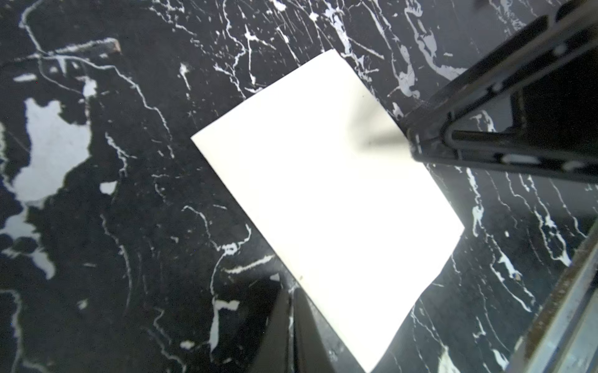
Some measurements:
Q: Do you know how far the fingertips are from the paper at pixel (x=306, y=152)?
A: About 7.1 cm.
